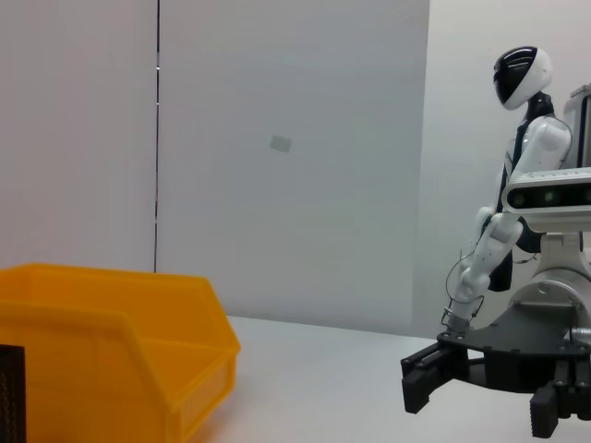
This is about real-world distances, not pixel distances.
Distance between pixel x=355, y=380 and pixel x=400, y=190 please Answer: About 30.4 cm.
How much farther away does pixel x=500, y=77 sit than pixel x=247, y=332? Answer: About 122.7 cm.
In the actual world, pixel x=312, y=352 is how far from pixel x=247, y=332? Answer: About 10.9 cm.
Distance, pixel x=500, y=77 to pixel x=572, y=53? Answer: About 40.0 cm.
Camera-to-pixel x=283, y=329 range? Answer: About 77.2 cm.
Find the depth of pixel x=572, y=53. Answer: About 215.0 cm.
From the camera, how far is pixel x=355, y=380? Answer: About 59.8 cm.
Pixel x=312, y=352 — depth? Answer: About 68.2 cm.
